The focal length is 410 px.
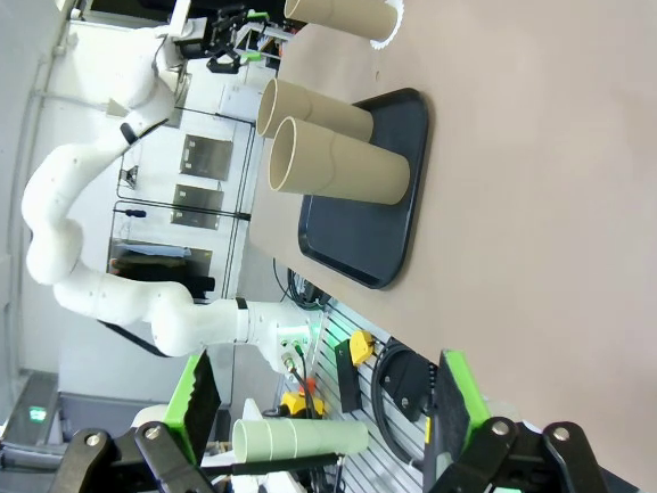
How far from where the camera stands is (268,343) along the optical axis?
0.985 meters

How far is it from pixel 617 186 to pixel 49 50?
4514 mm

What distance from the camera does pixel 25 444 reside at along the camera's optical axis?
273.8 cm

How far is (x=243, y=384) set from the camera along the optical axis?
4.313m

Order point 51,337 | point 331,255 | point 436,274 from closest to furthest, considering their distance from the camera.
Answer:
point 436,274 < point 331,255 < point 51,337

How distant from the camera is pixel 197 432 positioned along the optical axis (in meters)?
0.111

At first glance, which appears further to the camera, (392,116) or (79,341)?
(79,341)

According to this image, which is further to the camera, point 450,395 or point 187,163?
point 187,163

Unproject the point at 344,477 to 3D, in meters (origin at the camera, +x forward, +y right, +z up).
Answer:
(0.790, 0.037, -0.494)

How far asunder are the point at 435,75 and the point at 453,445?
46.2 cm

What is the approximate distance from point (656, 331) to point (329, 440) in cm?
61.8

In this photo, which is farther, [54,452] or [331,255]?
[54,452]

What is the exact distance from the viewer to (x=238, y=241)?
440.6 centimetres

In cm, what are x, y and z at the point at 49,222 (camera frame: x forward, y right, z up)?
(73.0, -58.5, 5.1)

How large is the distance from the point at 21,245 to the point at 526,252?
451.5cm

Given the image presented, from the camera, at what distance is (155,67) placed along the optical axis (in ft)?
2.229

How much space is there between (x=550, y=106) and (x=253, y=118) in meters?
4.116

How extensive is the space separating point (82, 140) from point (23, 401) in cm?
291.0

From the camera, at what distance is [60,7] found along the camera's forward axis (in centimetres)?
296.5

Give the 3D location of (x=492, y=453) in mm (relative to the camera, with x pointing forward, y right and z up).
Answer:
(84, 39, -49)

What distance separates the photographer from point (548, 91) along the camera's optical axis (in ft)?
1.044

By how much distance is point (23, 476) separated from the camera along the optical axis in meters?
2.293

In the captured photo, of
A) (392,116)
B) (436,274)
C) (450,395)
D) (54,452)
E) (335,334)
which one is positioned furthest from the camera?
(54,452)
